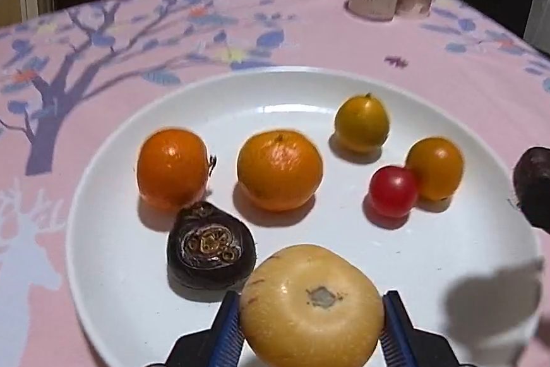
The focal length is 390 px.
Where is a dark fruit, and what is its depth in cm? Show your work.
Location: (209, 244)
Edges: (188, 288), (230, 215)
Size in pixels = √((230 − 188)² + (288 − 215)²) = 84 px
Actual size ≈ 4.1 cm
Depth = focal length × actual size / size in pixels = 390 × 4.1 / 84 = 19.0 cm
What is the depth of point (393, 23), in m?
0.490
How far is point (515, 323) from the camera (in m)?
0.163
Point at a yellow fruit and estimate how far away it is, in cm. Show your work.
Location: (312, 312)
Edges: (248, 277), (373, 352)
Size in pixels = √((373 − 248)² + (352 − 277)²) = 146 px
Actual size ≈ 4.2 cm
Depth = focal length × actual size / size in pixels = 390 × 4.2 / 146 = 11.2 cm
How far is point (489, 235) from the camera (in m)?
0.217
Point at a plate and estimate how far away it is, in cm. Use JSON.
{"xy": [108, 246], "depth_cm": 18.2}
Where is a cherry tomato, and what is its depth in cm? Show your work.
Location: (393, 190)
Edges: (393, 166), (393, 217)
Size in pixels = 217 − 166 = 51 px
Actual size ≈ 2.9 cm
Depth = focal length × actual size / size in pixels = 390 × 2.9 / 51 = 22.2 cm
